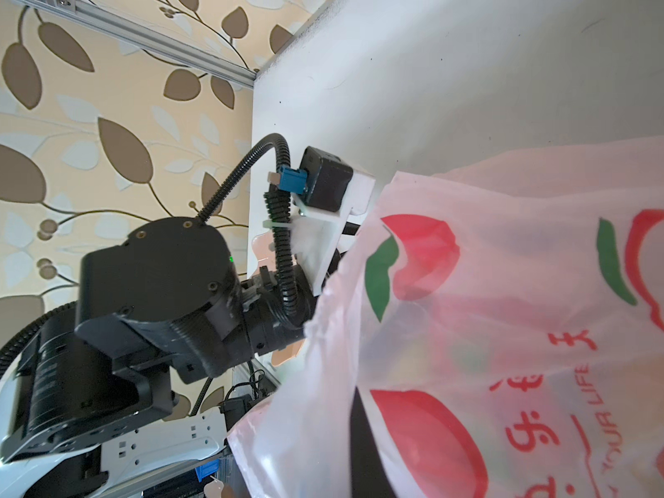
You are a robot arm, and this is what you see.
Q1. Between the spot at (153, 361) and the spot at (272, 51), which is further from where the shot was taken?
A1. the spot at (272, 51)

Q2. Which object lies further away from the lens, the spot at (104, 386) or the spot at (56, 175)?
A2. the spot at (56, 175)

Q3. Is the spot at (14, 110) farther from the camera than the spot at (333, 50), or is it the other way around?
A3. the spot at (14, 110)

Q4. How far does the camera sit from the spot at (18, 227)?
A4. approx. 596 mm

Q5. Can you estimate how far the spot at (14, 110) is from the spot at (333, 50)?
A5. approx. 667 mm

